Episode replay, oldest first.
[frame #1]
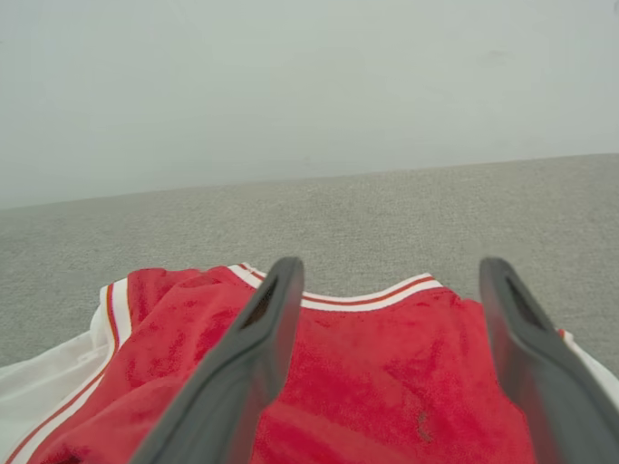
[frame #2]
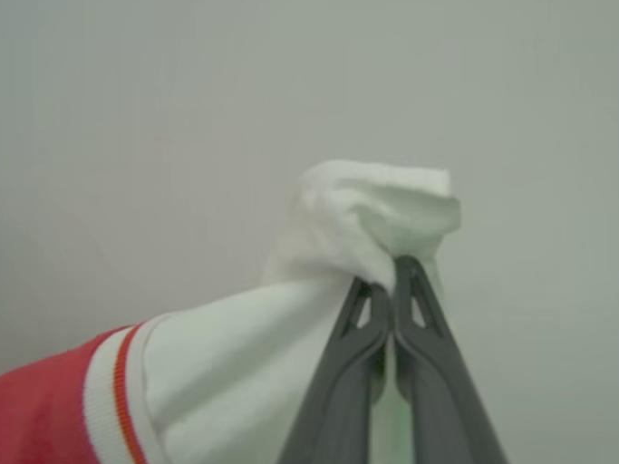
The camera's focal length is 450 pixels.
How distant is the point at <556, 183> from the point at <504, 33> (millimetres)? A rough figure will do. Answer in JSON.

{"estimate_mm": 109}

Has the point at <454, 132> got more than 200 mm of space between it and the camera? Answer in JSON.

{"estimate": true}

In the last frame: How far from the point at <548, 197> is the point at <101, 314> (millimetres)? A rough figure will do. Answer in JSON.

{"estimate_mm": 357}

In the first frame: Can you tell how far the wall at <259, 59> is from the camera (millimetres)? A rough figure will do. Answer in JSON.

{"estimate_mm": 599}

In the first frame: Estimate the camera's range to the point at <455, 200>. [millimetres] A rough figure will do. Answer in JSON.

{"estimate_mm": 384}

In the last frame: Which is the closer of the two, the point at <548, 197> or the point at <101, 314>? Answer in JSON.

{"estimate": "point at <548, 197>"}

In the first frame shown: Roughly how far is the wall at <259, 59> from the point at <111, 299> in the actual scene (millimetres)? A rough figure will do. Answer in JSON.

{"estimate_mm": 414}

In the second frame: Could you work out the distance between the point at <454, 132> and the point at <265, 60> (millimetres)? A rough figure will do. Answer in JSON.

{"estimate_mm": 139}

